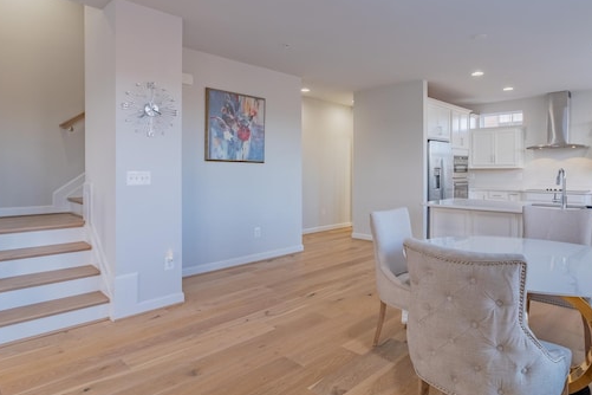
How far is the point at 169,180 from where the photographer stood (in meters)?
3.27

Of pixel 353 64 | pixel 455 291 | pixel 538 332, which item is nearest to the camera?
pixel 455 291

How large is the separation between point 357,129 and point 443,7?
11.0 feet

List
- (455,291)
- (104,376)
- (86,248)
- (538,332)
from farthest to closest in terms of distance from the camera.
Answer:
(86,248) > (538,332) > (104,376) > (455,291)

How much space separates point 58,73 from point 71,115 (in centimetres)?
51

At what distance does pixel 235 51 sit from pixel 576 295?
3884 millimetres

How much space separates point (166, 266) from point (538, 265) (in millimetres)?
2849

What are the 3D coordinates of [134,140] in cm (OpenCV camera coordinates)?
(-136, -48, 302)

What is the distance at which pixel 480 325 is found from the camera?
1.25 meters

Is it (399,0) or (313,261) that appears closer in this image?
(399,0)

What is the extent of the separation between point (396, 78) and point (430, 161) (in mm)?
1382

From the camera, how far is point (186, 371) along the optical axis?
2210 mm

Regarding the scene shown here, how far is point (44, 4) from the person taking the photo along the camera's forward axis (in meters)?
4.37

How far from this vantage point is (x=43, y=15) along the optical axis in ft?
14.4

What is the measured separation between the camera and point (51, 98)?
4.46 metres

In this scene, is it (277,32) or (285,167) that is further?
(285,167)

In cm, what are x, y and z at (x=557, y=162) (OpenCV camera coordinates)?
(480, -64, 642)

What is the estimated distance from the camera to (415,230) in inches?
223

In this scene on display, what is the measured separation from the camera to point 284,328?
2794 mm

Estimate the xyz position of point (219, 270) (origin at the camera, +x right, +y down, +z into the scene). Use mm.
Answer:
(-937, 889, 4411)

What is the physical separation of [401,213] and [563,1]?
2.16 metres

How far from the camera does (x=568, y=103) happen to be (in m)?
6.04

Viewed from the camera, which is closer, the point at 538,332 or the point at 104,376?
the point at 104,376
